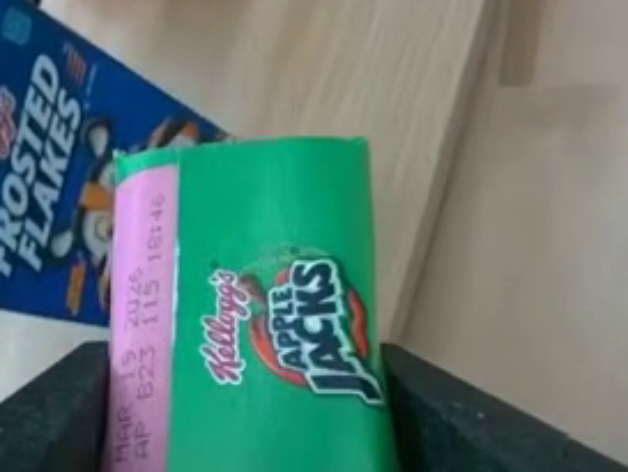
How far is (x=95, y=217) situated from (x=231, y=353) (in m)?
0.122

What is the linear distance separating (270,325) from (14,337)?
22.8cm

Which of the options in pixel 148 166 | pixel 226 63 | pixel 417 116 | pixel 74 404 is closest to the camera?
pixel 74 404

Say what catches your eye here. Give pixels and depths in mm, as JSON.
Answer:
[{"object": "green cereal box", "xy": [270, 397], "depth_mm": 87}]

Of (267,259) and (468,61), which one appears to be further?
(468,61)

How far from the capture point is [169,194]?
0.106 meters

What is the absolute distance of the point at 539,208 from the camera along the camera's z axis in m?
0.268

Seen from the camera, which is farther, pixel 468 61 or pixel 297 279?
pixel 468 61

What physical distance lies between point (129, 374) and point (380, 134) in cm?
17.0

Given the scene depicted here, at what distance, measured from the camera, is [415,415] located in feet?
0.297

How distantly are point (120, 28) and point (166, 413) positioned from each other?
9.73 inches

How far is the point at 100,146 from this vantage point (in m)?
0.195

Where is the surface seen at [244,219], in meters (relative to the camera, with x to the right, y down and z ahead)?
(-0.010, -0.002, 0.102)

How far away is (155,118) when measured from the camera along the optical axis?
21.3 cm

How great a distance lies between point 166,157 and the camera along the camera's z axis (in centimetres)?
11.0

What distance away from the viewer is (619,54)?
270 mm

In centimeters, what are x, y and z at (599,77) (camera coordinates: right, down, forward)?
(9.3, -5.3, 27.0)

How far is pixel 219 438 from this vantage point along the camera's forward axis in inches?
3.32
